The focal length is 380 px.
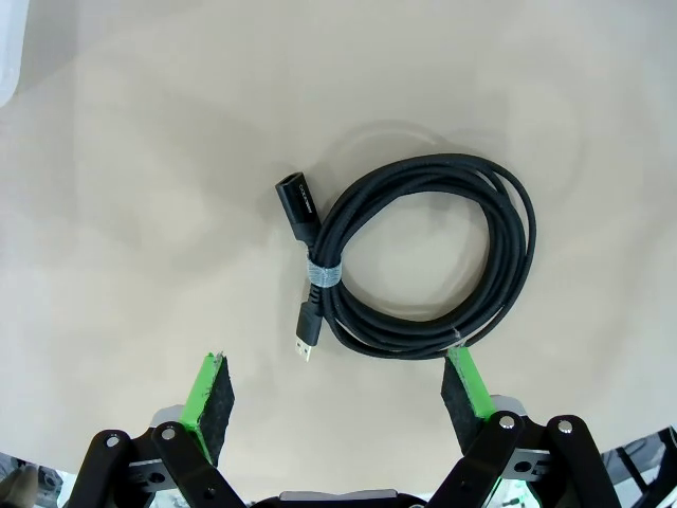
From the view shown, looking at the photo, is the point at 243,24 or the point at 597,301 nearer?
the point at 243,24

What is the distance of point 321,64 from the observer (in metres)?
0.17

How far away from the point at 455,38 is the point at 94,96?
187 millimetres

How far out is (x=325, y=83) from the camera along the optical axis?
0.557 feet

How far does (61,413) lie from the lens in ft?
0.82

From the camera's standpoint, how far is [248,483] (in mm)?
296

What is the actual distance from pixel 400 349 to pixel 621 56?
9.23 inches

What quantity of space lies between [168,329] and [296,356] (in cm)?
8.3

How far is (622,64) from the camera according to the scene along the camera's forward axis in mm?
167

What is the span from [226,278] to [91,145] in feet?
0.35

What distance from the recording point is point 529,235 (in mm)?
199

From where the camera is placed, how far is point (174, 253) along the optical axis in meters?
0.20

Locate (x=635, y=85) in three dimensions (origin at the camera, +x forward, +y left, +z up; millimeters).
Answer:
(173, -192, 113)

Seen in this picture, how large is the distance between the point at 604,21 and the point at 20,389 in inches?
20.25

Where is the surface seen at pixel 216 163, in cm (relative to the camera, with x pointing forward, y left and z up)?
(18.2, 6.0, 4.9)

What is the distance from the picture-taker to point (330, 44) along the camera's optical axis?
16.2cm

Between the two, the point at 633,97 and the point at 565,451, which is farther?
the point at 633,97

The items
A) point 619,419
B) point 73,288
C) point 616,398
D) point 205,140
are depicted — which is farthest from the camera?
point 619,419

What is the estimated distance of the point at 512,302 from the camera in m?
0.21

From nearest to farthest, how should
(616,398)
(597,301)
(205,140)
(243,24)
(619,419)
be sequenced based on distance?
(243,24) < (205,140) < (597,301) < (616,398) < (619,419)

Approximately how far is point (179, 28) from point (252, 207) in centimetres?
10.1

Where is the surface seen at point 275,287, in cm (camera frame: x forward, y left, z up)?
(21.3, 3.4, -1.4)

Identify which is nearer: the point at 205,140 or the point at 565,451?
the point at 565,451
